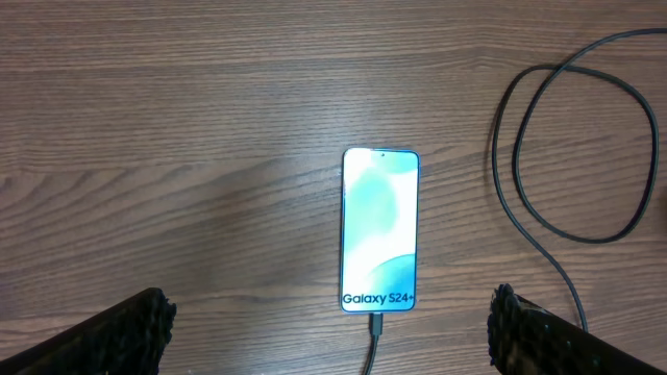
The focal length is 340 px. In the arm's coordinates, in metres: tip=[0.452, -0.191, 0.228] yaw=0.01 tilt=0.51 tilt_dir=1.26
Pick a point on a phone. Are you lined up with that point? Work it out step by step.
Phone: pixel (380, 171)
Where the gripper would land: (291, 228)
Error right in the picture ≈ 0.086 m
Error up in the picture ≈ 0.056 m
Picture right, in the arm's axes = (cos(yaw), sin(yaw)) = (cos(0.01), sin(0.01)) = (1.000, 0.010)
Picture up, in the arm's axes = (-sin(yaw), cos(yaw)) = (-0.010, 1.000)
Move = error right × picture right + error up × picture up = 0.086 × (1.000, 0.010) + 0.056 × (-0.010, 1.000) = (0.085, 0.057) m
New position = tip + move = (0.452, -0.191) + (0.085, 0.057) = (0.537, -0.134) m
Length of the move = √(0.085² + 0.057²) = 0.102 m
Lined up (within 0.02 m)? 0.102 ≥ 0.02, so no
